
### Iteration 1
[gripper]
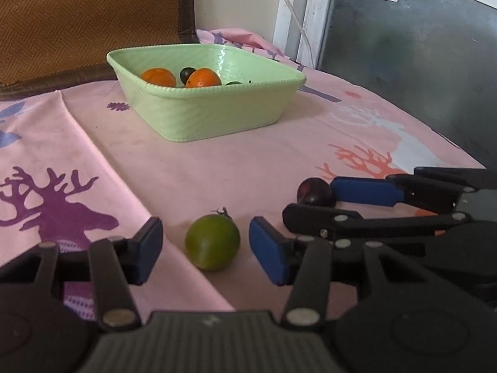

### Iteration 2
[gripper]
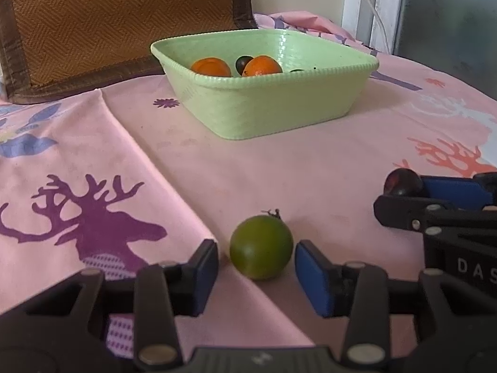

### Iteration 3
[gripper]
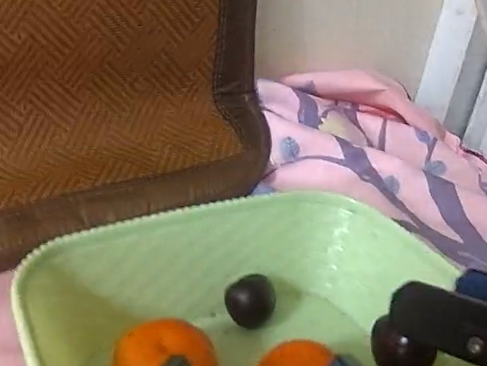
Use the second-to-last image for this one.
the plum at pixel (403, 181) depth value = 0.196 meters
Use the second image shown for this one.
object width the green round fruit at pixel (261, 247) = 0.029 meters
